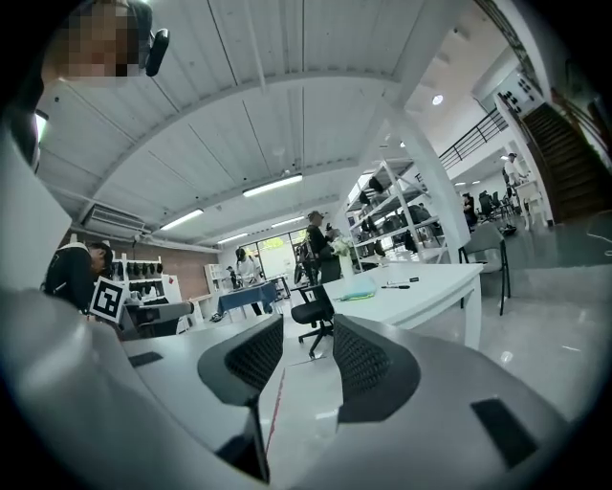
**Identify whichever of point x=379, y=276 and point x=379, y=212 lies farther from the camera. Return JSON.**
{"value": "point x=379, y=212"}

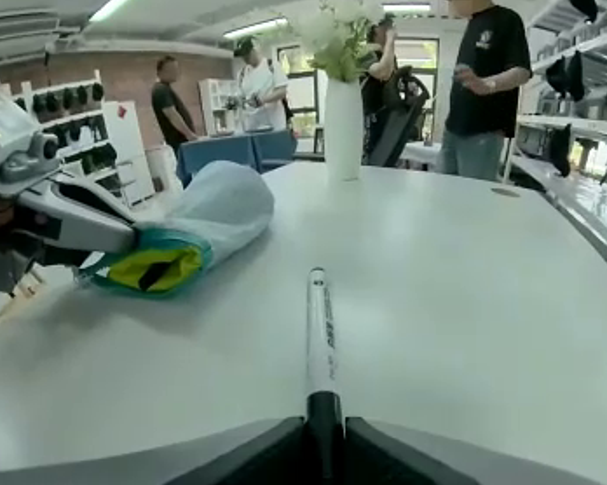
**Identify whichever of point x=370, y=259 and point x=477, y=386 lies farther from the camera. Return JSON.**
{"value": "point x=370, y=259"}

